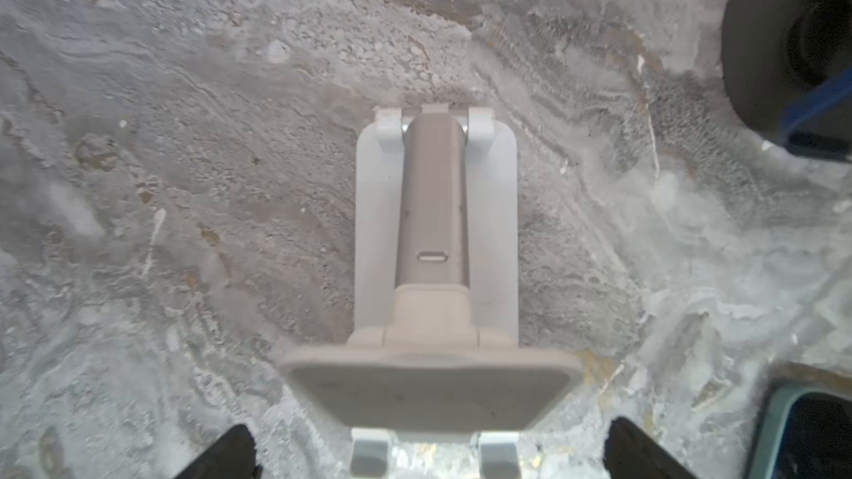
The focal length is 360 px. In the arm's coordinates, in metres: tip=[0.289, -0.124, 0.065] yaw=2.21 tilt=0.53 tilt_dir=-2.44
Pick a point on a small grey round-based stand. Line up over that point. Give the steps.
Small grey round-based stand: at (430, 374)
Going straight down, the gripper lands at: (429, 376)
Offset right in the picture ≈ 0.001 m
Offset up in the picture ≈ 0.024 m
Picture right, in the arm's axes = (cos(yaw), sin(yaw)) = (cos(2.21), sin(2.21)) = (-0.597, 0.803)
Picture up, in the arm's axes = (-sin(yaw), cos(yaw)) = (-0.803, -0.597)
Move = offset right × picture right + offset up × picture up = 0.001 × (-0.597, 0.803) + 0.024 × (-0.803, -0.597) = (-0.020, -0.014) m
New position = tip + move = (0.289, -0.124) + (-0.020, -0.014) = (0.269, -0.138) m
Distance to move = √((-0.020)² + (-0.014)²) = 0.024 m
Lined up before moving (within 0.02 m)? 0.024 ≥ 0.02, so no
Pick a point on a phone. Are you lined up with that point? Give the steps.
Phone: at (848, 473)
Going straight down, the gripper lands at: (429, 376)
Offset right in the picture ≈ 0.160 m
Offset up in the picture ≈ -0.030 m
Picture right, in the arm's axes = (cos(yaw), sin(yaw)) = (cos(2.21), sin(2.21)) = (-0.597, 0.803)
Picture up, in the arm's axes = (-sin(yaw), cos(yaw)) = (-0.803, -0.597)
Move = offset right × picture right + offset up × picture up = 0.160 × (-0.597, 0.803) + (-0.030) × (-0.803, -0.597) = (-0.071, 0.146) m
New position = tip + move = (0.289, -0.124) + (-0.071, 0.146) = (0.218, 0.022) m
Distance to move = √((-0.071)² + 0.146²) = 0.162 m
Lined up (within 0.02 m)? 0.162 ≥ 0.02, so no
